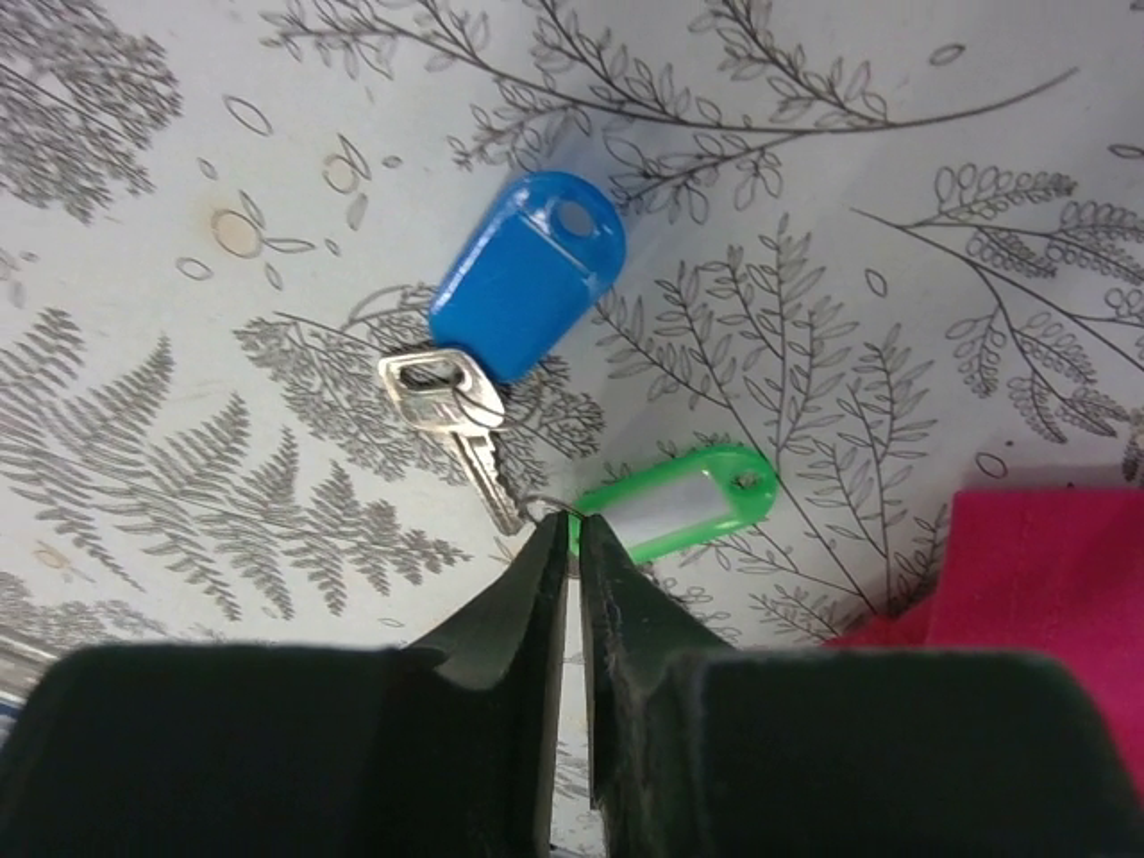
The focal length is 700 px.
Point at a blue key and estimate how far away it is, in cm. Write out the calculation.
Location: (542, 258)
Opposite edges: (472, 237), (585, 310)
Size in the image = sqrt((585 - 472)^2 + (310 - 237)^2) = 135 px
Real size ≈ 2.2 cm
Depth = focal length * real size / size in the image = 700 * 2.2 / 135 = 11.4 cm
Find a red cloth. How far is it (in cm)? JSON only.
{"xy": [1043, 572], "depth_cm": 12.3}
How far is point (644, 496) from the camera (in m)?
0.148
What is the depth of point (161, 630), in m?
0.223
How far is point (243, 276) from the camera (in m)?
0.132
